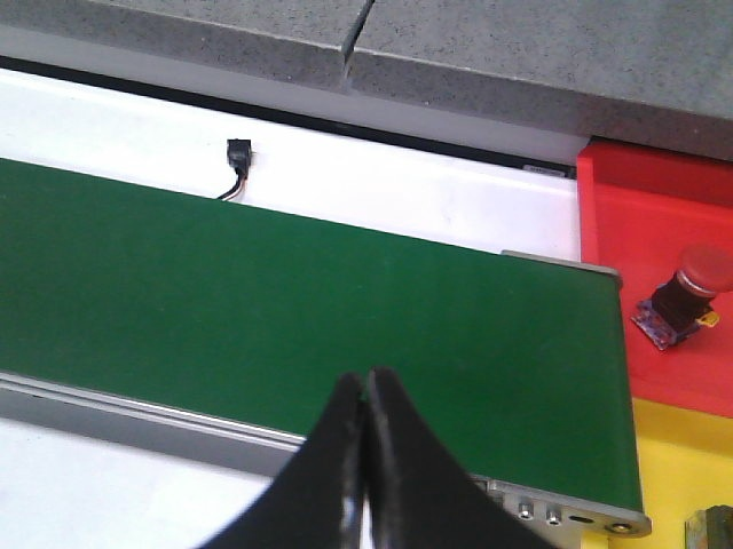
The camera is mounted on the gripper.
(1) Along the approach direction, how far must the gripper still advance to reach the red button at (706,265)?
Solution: 24.6 centimeters
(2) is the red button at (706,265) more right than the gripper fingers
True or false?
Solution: True
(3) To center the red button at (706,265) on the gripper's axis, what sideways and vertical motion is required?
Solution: Right by 21.6 centimeters and down by 6.0 centimeters
